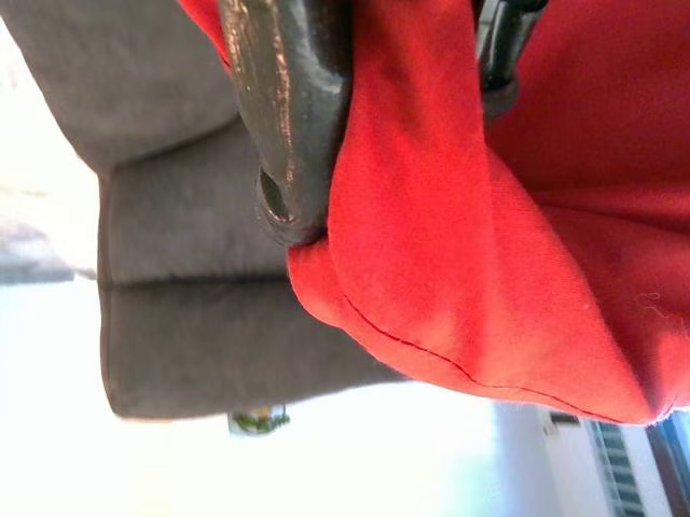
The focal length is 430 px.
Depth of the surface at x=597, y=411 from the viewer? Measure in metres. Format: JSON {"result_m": 0.083}
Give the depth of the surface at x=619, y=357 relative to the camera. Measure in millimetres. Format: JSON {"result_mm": 77}
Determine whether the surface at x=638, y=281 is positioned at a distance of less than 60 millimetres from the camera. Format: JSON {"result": false}
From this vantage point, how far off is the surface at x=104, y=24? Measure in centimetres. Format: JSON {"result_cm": 40.3}
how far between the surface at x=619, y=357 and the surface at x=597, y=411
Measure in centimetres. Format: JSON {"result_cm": 1.4}
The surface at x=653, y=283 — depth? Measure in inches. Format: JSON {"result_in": 3.4}
